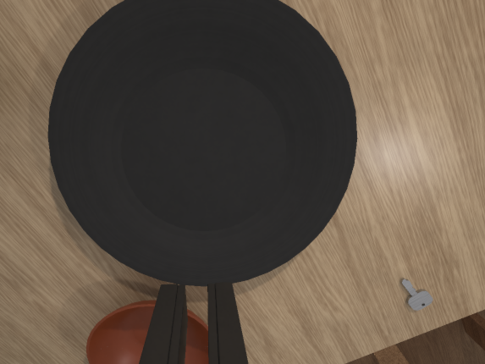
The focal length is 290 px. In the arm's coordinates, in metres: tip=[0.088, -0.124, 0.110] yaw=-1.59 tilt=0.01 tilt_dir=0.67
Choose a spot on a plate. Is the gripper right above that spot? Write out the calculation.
Plate: at (202, 136)
Going straight down, the gripper lands at: (203, 157)
Error right in the image ≈ 0.001 m
Error up in the image ≈ 0.019 m
Image right, in the arm's axes = (cos(yaw), sin(yaw)) = (cos(-1.59), sin(-1.59)) = (-0.019, -1.000)
Image up, in the arm's axes = (-sin(yaw), cos(yaw)) = (1.000, -0.019)
Move = error right × image right + error up × image up = 0.001 × (-0.019, -1.000) + 0.019 × (1.000, -0.019) = (0.019, -0.001) m
Target = tip + move = (0.088, -0.124) + (0.019, -0.001) = (0.107, -0.125) m
Length of the move = √(0.019² + (-0.001)²) = 0.019 m
Lined up (within 0.02 m)? 0.019 < 0.02, so yes
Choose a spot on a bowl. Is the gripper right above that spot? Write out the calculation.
Bowl: at (126, 344)
Going straight down, the gripper lands at: (203, 157)
Error right in the image ≈ -0.103 m
Error up in the image ≈ -0.233 m
Image right, in the arm's axes = (cos(yaw), sin(yaw)) = (cos(-1.59), sin(-1.59)) = (-0.019, -1.000)
Image up, in the arm's axes = (-sin(yaw), cos(yaw)) = (1.000, -0.019)
Move = error right × image right + error up × image up = -0.103 × (-0.019, -1.000) + (-0.233) × (1.000, -0.019) = (-0.231, 0.107) m
Target = tip + move = (0.088, -0.124) + (-0.231, 0.107) = (-0.143, -0.017) m
Length of the move = √((-0.231)² + 0.107²) = 0.255 m
Lined up (within 0.02 m)? 0.255 ≥ 0.02, so no
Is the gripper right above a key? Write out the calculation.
Key: at (416, 296)
Going straight down, the gripper lands at: (203, 157)
Error right in the image ≈ 0.245 m
Error up in the image ≈ -0.174 m
Image right, in the arm's axes = (cos(yaw), sin(yaw)) = (cos(-1.59), sin(-1.59)) = (-0.019, -1.000)
Image up, in the arm's axes = (-sin(yaw), cos(yaw)) = (1.000, -0.019)
Move = error right × image right + error up × image up = 0.245 × (-0.019, -1.000) + (-0.174) × (1.000, -0.019) = (-0.179, -0.242) m
Target = tip + move = (0.088, -0.124) + (-0.179, -0.242) = (-0.091, -0.366) m
Length of the move = √((-0.179)² + (-0.242)²) = 0.301 m
Lined up (within 0.02 m)? 0.301 ≥ 0.02, so no
